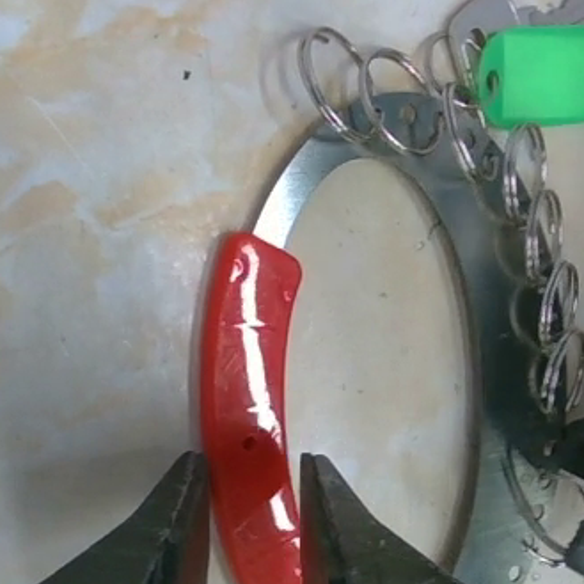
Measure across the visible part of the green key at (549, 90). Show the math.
Real size ≈ 2.1 cm
Endpoints: (548, 28), (551, 125)
Apparent size = sqrt((551 - 548)^2 + (125 - 28)^2) = 97 px
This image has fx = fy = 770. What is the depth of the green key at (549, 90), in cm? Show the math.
Depth = focal length * real size / apparent size = 770 * 2.1 / 97 = 16.7 cm
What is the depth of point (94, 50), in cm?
13.4
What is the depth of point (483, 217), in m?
0.177
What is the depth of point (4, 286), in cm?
13.3
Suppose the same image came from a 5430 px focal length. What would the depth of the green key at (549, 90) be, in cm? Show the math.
Depth = focal length * real size / apparent size = 5430 * 2.1 / 97 = 117.6 cm
